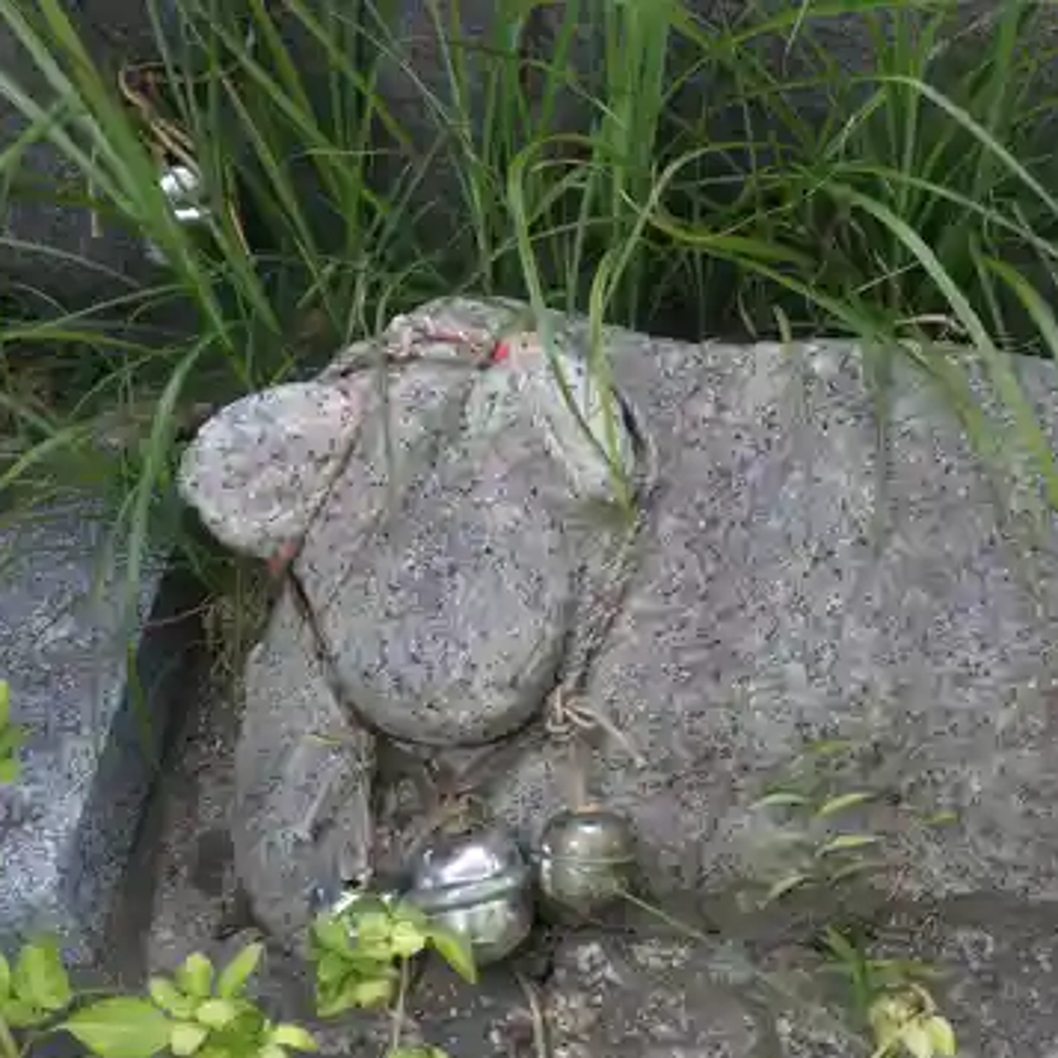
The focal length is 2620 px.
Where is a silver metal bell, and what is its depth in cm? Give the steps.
Pixel: (478, 893)
Edges: (431, 849), (526, 937)
Size in the image = √((526 − 431)² + (937 − 849)²) = 129 px
Physical size ≈ 6.0 cm
Distance = focal length × physical size ÷ size in the image = 2620 × 6.0 ÷ 129 = 121.9 cm
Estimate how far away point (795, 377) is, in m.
1.260
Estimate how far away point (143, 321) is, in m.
1.488
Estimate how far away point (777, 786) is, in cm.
123.2
